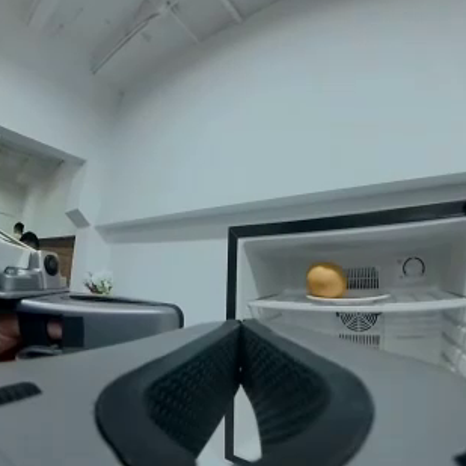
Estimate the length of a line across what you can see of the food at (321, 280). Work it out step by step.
Real size ≈ 6.4 cm
Opposite edges: (306, 280), (346, 280)
Size in pixels = 346 - 306 = 40 px
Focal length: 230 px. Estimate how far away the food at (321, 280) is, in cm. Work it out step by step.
Distance from the camera = focal length * real size / size in pixels = 230 * 6.4 / 40 = 36.8 cm
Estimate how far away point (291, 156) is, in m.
1.111
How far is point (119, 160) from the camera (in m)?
2.126
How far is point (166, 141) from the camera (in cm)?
172.9
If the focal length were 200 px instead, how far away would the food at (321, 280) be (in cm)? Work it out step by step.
Distance from the camera = focal length * real size / size in pixels = 200 * 6.4 / 40 = 32.0 cm
